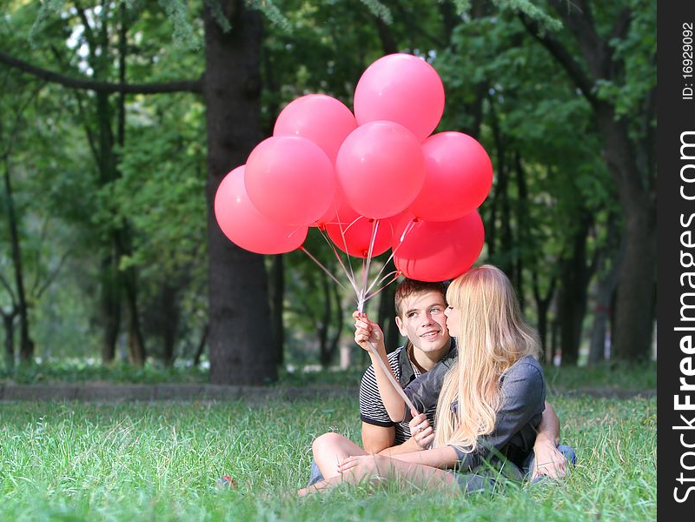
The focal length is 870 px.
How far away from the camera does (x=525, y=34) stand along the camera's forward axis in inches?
599

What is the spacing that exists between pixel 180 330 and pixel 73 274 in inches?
150

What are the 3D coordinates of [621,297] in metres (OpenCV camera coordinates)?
(4.23, 0.57, 13.39)

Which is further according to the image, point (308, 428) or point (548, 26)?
point (548, 26)

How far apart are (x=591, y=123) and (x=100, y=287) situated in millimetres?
14965

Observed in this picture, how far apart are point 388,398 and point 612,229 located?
54.3ft

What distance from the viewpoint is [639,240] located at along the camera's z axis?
1326 cm

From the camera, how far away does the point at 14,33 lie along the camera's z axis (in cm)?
1370

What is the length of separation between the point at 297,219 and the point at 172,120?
1380cm

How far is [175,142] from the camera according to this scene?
1594cm

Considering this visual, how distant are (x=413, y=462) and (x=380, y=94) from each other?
1.88 metres

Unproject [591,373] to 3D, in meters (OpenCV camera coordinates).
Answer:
(3.17, 1.46, 11.28)

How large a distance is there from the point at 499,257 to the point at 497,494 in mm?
13228

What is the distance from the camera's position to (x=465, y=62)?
1334cm

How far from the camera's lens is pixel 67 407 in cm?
714

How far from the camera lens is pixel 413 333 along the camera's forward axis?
15.1 feet

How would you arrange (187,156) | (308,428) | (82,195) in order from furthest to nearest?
(82,195)
(187,156)
(308,428)

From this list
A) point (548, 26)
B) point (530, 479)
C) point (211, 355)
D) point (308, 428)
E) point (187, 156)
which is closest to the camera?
point (530, 479)

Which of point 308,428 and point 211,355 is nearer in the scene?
point 308,428

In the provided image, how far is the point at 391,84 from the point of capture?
453 centimetres

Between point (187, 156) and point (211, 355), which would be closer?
point (211, 355)

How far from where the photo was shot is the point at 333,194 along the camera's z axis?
4.44m

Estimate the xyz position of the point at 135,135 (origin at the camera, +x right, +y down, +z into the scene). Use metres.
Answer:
(-4.58, -2.72, 18.70)
